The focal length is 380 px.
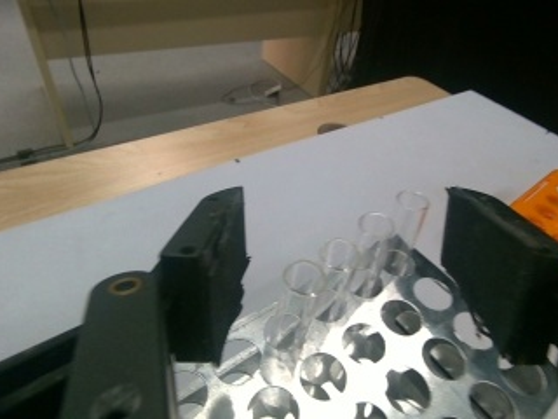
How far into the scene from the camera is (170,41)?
1441mm

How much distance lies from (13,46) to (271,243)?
2.490 m

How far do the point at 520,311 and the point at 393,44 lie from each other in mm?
1437

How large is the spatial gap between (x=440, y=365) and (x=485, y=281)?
0.272 feet

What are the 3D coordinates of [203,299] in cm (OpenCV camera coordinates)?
(-1.4, 1.7, 7.2)

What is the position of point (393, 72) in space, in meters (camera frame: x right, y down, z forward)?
(0.425, -0.508, 1.374)

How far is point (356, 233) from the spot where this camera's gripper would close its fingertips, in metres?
0.202

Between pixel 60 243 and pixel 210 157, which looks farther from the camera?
pixel 210 157

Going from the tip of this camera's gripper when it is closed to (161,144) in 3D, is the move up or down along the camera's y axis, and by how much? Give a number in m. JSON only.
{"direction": "up", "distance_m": 0.071}

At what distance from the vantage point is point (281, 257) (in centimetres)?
28.2

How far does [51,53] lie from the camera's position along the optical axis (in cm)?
127.0

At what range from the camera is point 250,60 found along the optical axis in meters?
2.226

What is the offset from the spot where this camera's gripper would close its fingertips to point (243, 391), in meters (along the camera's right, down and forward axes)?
(-0.031, 0.064, 0.027)

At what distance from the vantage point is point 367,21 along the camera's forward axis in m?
1.325

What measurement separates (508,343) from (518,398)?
9.5 cm

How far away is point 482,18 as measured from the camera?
109.4 centimetres

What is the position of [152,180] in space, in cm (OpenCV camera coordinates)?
(-11.7, -2.7, 36.3)

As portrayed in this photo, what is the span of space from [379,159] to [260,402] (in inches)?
11.88

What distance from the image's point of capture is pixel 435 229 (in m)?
0.319

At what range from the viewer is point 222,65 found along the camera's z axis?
2.134 m

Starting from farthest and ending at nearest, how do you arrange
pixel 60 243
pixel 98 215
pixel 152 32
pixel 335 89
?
pixel 335 89 > pixel 152 32 > pixel 98 215 > pixel 60 243

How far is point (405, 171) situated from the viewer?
1.236ft

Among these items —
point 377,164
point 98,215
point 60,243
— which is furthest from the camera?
point 377,164

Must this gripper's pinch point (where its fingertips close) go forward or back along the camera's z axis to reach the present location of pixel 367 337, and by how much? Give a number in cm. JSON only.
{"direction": "forward", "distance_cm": 4.6}

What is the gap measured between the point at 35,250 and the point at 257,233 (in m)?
0.152

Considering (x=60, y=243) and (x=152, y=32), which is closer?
(x=60, y=243)

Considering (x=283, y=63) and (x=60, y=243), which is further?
(x=283, y=63)
